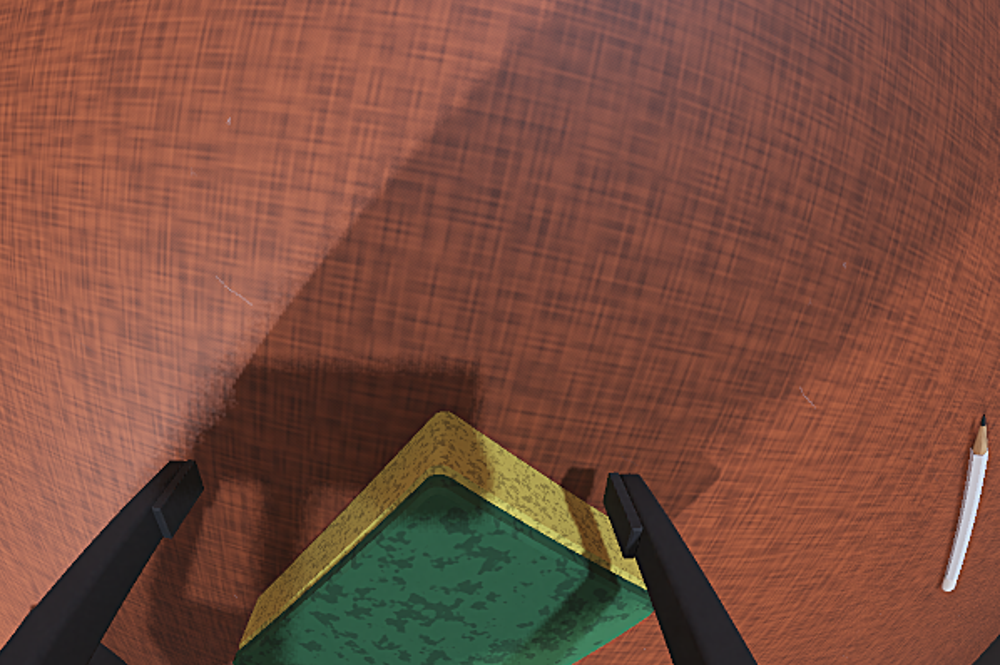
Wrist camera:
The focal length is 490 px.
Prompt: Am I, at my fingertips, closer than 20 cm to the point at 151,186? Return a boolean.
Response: True

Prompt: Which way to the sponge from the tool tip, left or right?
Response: Right.

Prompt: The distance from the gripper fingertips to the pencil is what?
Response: Around 25.7 cm.

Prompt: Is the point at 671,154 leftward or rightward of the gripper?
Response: Right.

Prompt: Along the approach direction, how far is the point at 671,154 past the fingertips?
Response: Around 1.5 cm.

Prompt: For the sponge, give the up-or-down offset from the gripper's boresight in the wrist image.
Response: Down: 1.6 cm.

